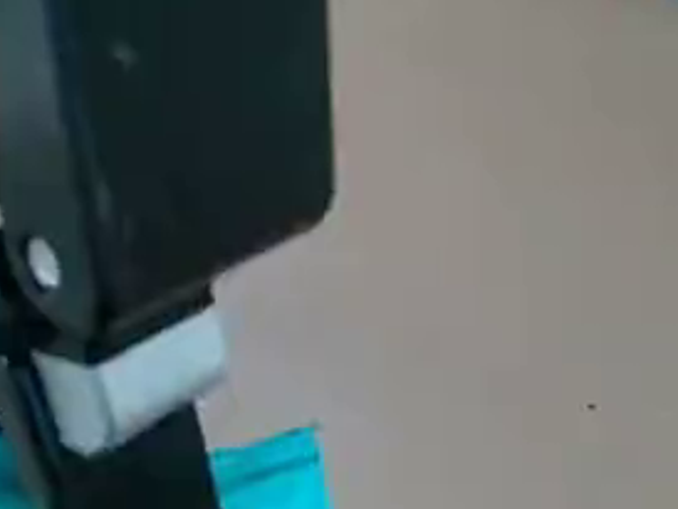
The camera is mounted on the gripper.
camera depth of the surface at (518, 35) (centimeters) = 73
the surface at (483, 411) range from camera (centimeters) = 58
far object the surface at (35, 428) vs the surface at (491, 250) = surface at (491, 250)
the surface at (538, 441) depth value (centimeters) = 57
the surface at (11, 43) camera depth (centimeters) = 8
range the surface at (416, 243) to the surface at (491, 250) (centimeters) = 5
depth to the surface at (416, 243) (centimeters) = 65
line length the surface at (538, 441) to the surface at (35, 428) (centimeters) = 50
